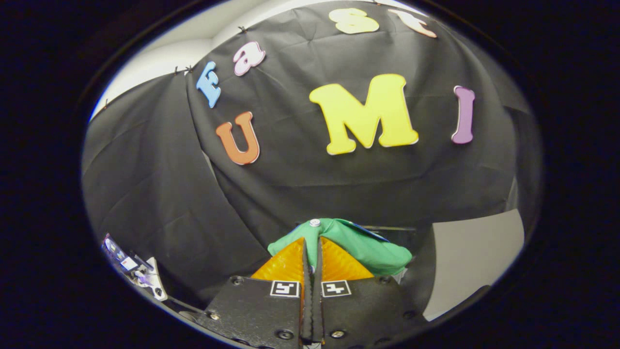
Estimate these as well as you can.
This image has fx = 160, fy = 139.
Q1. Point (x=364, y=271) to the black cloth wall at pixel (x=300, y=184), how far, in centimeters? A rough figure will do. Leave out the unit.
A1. 67

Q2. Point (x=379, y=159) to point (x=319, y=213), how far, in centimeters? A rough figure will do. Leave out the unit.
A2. 46

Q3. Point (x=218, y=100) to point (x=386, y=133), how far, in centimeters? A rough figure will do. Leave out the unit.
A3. 84

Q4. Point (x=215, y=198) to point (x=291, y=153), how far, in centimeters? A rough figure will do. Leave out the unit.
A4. 60

